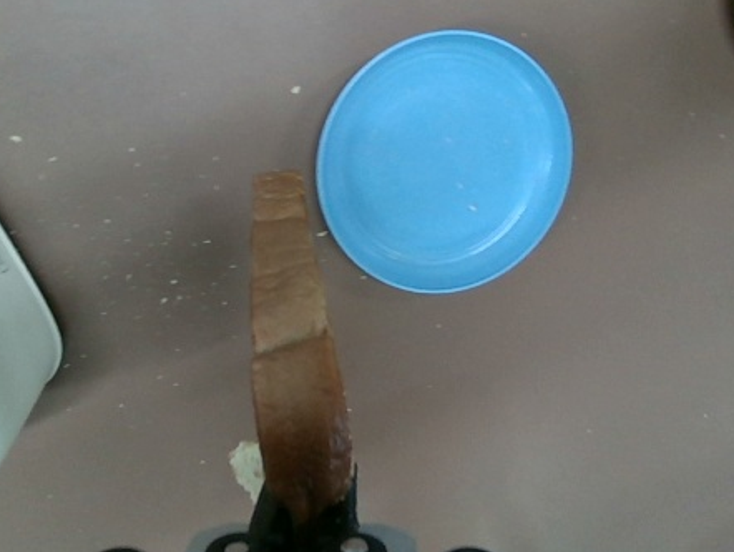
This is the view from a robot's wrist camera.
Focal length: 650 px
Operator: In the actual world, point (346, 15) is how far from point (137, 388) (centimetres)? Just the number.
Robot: 32.9
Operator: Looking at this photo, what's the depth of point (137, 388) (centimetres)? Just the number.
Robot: 51.5
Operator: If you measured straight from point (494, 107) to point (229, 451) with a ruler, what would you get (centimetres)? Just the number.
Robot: 35.7
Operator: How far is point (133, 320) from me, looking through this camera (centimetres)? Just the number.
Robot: 49.4
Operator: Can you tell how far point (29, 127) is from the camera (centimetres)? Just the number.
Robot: 43.0
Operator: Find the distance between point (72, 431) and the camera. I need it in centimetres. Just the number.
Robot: 51.6
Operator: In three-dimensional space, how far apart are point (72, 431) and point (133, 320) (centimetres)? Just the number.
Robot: 11.0
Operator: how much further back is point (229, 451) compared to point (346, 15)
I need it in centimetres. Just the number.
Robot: 10.4
